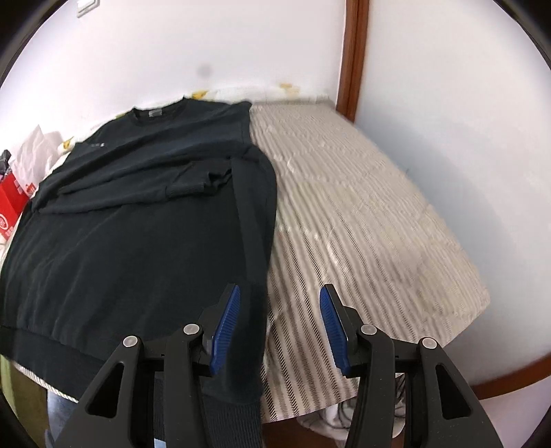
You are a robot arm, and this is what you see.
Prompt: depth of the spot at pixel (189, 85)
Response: I'd say 46.2 centimeters.

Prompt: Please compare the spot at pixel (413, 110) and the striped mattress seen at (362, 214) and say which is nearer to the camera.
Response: The striped mattress seen at (362, 214) sits closer.

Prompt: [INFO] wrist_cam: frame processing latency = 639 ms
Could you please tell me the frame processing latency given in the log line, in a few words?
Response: It is 639 ms.

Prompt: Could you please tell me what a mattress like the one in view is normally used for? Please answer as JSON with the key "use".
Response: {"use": "sleeping or resting on"}

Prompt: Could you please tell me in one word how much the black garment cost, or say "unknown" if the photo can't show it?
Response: Unknown

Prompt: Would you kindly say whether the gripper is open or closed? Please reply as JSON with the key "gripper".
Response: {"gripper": "open"}

